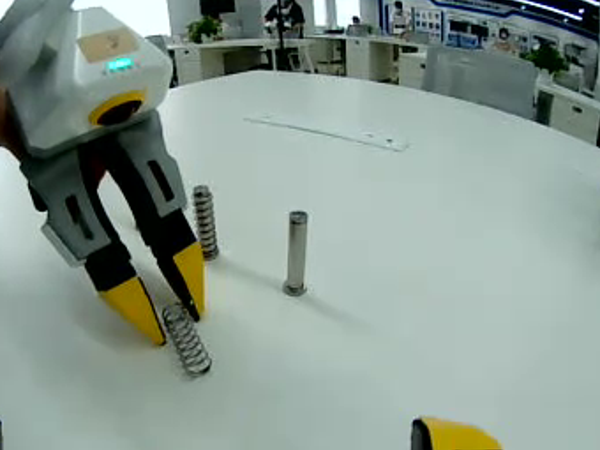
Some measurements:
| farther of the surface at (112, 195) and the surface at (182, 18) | the surface at (182, 18) |
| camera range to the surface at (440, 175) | 463 mm |
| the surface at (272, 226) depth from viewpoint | 336 mm |
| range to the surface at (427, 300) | 258 mm |
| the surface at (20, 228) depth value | 321 mm |
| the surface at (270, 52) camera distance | 3876 mm |
